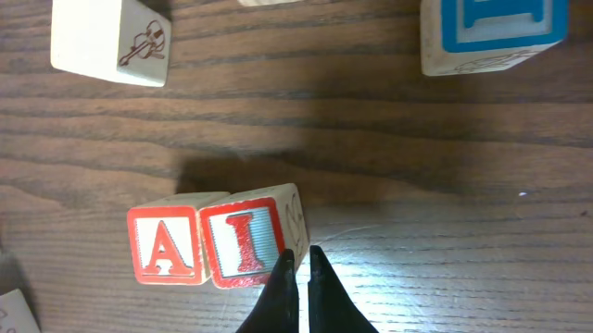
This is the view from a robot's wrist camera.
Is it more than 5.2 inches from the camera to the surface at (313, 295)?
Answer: No.
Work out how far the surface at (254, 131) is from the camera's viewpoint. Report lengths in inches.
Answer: 5.1
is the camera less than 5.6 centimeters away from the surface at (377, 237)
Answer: No.
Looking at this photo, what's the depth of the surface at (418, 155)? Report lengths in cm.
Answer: 11.5
